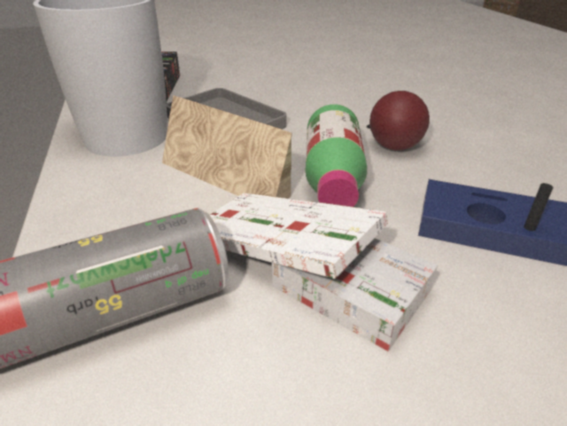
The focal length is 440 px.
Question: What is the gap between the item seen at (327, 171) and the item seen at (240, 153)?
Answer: 0.011 meters

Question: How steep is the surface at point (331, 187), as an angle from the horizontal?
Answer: 90 degrees

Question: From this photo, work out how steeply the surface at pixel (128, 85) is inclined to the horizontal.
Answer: 87 degrees

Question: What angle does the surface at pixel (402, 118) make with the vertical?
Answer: 27 degrees

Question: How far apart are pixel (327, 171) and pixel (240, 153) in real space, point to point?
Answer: 0.078 meters

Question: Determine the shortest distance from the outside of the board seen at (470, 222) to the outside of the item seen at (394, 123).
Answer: 0.064 meters

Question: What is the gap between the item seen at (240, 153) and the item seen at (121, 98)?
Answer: 0.025 meters

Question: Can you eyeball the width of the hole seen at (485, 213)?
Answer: 0.027 meters

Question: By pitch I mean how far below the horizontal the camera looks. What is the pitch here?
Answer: 35 degrees

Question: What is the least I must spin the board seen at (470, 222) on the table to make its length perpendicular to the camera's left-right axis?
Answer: 70 degrees

